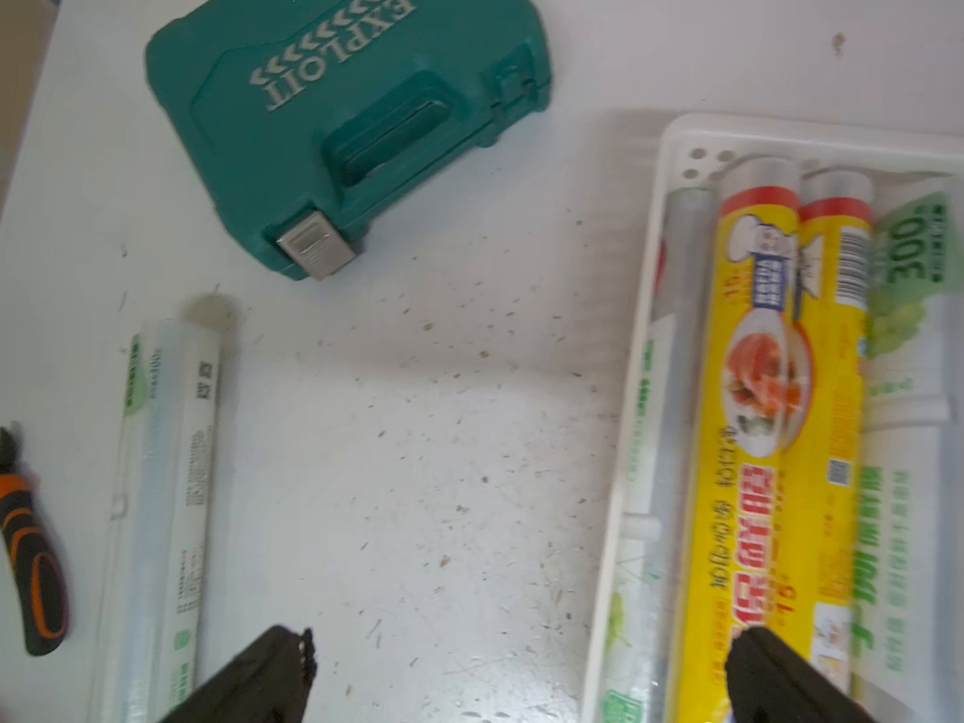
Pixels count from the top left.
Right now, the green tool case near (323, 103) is 328 millimeters from the gripper tips.
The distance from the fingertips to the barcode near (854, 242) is 250 millimeters.
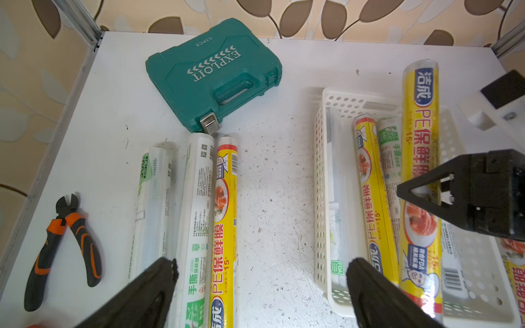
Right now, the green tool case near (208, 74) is 376 millimeters from the gripper tips.
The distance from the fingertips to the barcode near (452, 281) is 363 millimeters.
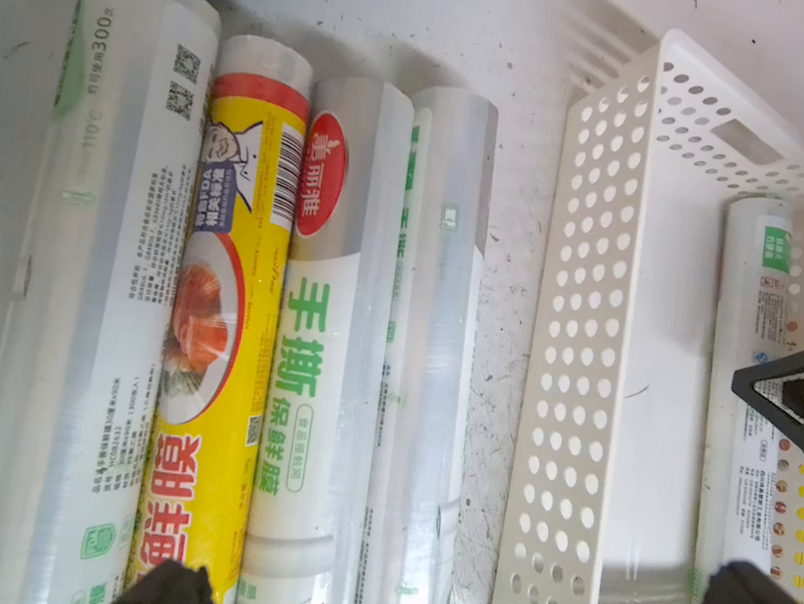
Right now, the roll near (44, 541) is 146 millimeters from the gripper tips.
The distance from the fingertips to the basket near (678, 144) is 356 millimeters.
